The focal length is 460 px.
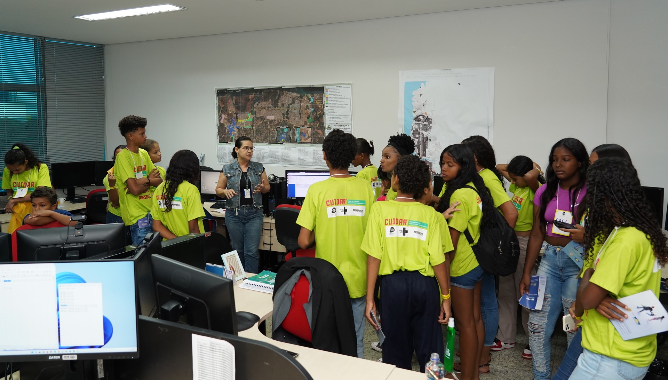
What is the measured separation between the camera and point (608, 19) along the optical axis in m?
3.96

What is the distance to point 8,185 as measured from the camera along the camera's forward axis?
4488 mm

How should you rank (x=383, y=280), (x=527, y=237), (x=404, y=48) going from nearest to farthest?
1. (x=383, y=280)
2. (x=527, y=237)
3. (x=404, y=48)

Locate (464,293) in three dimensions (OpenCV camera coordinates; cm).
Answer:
(74, 58, 260)

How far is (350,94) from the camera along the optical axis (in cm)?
512

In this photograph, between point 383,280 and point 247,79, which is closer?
point 383,280

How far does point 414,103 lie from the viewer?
15.7ft

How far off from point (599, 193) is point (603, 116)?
2842 millimetres

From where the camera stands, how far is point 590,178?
1.74 meters

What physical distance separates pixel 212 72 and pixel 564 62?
4.02 metres

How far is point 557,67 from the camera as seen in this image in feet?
13.7

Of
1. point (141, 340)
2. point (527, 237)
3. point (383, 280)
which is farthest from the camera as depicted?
point (527, 237)

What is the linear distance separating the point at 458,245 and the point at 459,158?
1.59ft

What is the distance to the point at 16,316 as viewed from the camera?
1394 mm

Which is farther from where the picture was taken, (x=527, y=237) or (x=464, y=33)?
(x=464, y=33)

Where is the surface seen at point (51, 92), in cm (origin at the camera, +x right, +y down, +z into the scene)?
(-374, -129, 612)

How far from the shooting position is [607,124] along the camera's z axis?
4098mm

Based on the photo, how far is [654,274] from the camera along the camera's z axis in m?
1.66

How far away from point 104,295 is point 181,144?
5089 mm

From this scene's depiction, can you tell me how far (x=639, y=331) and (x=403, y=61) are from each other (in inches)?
146

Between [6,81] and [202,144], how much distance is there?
246 centimetres

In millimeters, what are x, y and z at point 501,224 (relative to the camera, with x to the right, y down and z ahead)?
(925, 189, 2551)
